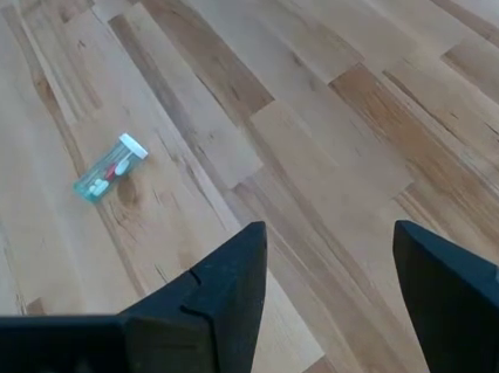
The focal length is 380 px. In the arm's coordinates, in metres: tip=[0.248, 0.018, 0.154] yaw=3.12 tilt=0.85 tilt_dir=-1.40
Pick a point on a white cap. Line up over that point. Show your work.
White cap: pixel (124, 137)
Spot straight below the gripper: (370, 307)
Error right in the image ≈ -0.196 m
Error up in the image ≈ 0.140 m
Image right, in the arm's axes = (cos(yaw), sin(yaw)) = (cos(3.12), sin(3.12)) = (-1.000, 0.022)
Image up, in the arm's axes = (-sin(yaw), cos(yaw)) = (-0.022, -1.000)
Move = error right × image right + error up × image up = -0.196 × (-1.000, 0.022) + 0.140 × (-0.022, -1.000) = (0.193, -0.144) m
Goal = tip + move = (0.248, 0.018) + (0.193, -0.144) = (0.441, -0.126) m
Distance to move = √(0.193² + (-0.144)²) = 0.241 m
Lined up before moving (within 0.02 m)? 0.241 ≥ 0.02, so no
